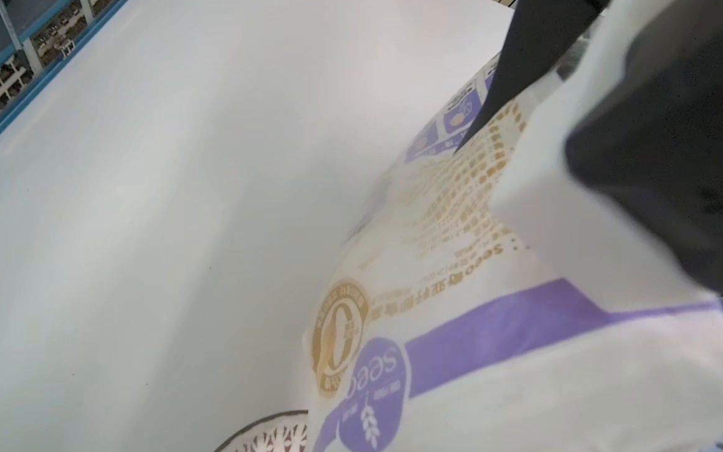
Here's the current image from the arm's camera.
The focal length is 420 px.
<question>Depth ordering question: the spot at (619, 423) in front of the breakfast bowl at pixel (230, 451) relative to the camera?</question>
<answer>yes</answer>
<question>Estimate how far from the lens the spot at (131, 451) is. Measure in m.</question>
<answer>Maybe 0.215 m.</answer>
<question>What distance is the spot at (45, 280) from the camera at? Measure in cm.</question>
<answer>It's 24.4 cm away.</answer>
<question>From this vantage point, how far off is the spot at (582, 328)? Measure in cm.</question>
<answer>Looks like 8.6 cm.</answer>
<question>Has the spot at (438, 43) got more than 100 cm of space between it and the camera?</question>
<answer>no</answer>
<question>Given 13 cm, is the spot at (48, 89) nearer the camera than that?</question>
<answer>no</answer>
